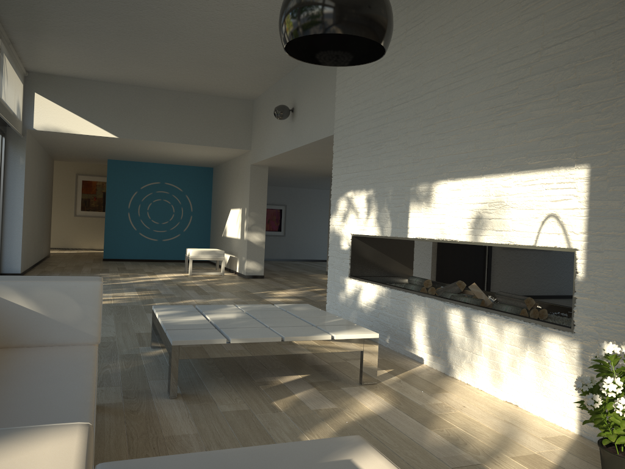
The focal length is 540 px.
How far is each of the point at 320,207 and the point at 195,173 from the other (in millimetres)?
3750

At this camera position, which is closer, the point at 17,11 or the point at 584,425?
the point at 584,425

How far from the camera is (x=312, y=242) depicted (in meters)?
14.6

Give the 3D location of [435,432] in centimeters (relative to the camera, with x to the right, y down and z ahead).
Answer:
(57, 96, 252)

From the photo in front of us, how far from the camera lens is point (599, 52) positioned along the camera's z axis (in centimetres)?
255

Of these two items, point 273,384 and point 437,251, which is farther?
point 437,251

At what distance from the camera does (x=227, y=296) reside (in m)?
6.91

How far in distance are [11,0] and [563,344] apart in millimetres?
5759

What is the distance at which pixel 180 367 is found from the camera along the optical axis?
11.3 feet

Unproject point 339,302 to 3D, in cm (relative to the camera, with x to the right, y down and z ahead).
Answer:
(26, 72, 520)

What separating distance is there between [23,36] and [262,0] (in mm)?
3275

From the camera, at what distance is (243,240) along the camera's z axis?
9.51 metres

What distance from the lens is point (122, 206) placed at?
11.8m

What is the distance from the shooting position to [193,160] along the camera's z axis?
11.2 m

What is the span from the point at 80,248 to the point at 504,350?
14.1 m

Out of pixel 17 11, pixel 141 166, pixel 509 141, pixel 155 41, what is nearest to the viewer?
pixel 509 141

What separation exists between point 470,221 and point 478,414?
3.85ft

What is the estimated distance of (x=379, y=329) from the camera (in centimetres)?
443

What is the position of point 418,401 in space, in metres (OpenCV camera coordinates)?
(0.58, 0.96, 2.98)

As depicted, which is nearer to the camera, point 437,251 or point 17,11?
point 17,11

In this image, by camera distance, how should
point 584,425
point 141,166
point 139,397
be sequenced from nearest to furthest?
point 584,425 → point 139,397 → point 141,166

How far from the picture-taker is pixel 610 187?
246 cm

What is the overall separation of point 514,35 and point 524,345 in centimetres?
174
